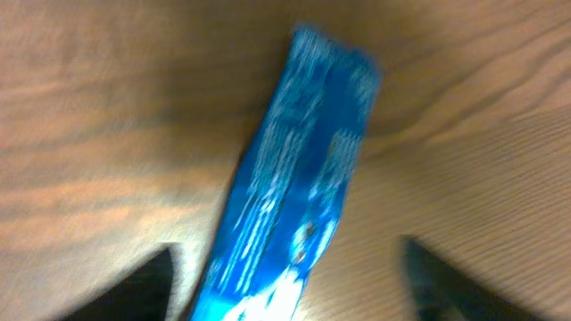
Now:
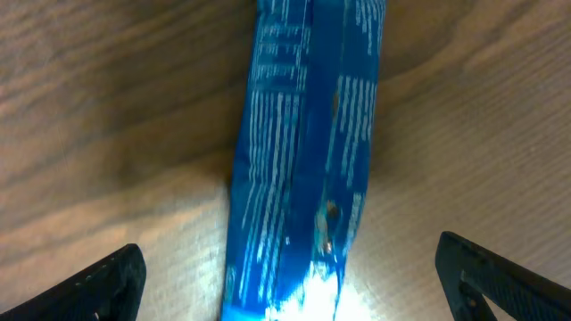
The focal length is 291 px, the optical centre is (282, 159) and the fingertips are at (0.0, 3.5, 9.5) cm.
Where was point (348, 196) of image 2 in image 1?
[324, 221]
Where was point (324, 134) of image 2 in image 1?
[316, 171]
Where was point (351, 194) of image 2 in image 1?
[325, 219]
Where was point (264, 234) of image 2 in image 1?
[252, 236]
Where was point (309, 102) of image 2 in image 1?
[311, 143]
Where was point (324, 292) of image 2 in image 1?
[290, 293]
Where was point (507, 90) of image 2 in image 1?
[452, 168]
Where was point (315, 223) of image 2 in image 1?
[294, 236]
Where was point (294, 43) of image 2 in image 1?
[310, 98]
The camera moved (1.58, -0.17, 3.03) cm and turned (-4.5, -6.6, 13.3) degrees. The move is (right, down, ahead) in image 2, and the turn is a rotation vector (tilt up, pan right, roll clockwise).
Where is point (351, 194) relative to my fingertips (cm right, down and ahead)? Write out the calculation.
Match in image 1: (325, 219)
Lens distortion: small
Without the rotation = (325, 219) rotated by (4.5, 6.6, -13.3) degrees = (369, 181)
Disparity in x = 369 - 351 = 18 px
Pixels from centre = 369 - 282 = 87 px
Depth = (focal length * move right - pixels from centre * move ahead) / disparity = (291 * 1.58 - 87 * 3.03) / 18 = (459.78 - 263.61) / 18 = 196.17 / 18 = 10.9 cm
Right of the camera = (x - centre x) * depth / focal length = (351 - 282) * 10.9 / 291 = 2.6 cm
Down from the camera = (y - centre y) * depth / focal length = (194 - 159) * 10.9 / 291 = 1.3 cm
From the fingertips = (right, down, depth) - fingertips = (2.6, 1.3, 10.9) - (0.0, 3.5, 9.5) = (2.6, -2.2, 1.4) cm
Between the fingers? no
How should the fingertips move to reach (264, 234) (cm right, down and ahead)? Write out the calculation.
Match in image 1: (252, 236)
Lens distortion: small
Without the rotation = (252, 236) rotated by (4.5, 6.6, -13.3) degrees = (301, 213)
Disparity in x = 301 - 264 = 37 px
Pixels from centre = 301 - 282 = 19 px
Depth = (focal length * move right - pixels from centre * move ahead) / disparity = (291 * 1.58 - 19 * 3.03) / 37 = (459.78 - 57.57) / 37 = 402.21 / 37 = 10.9 cm
Right of the camera = (x - centre x) * depth / focal length = (264 - 282) * 10.9 / 291 = -0.7 cm
Down from the camera = (y - centre y) * depth / focal length = (234 - 159) * 10.9 / 291 = 2.8 cm
From the fingertips = (right, down, depth) - fingertips = (-0.7, 2.8, 10.9) - (0.0, 3.5, 9.5) = (-0.7, -0.7, 1.4) cm
Between the fingers? no
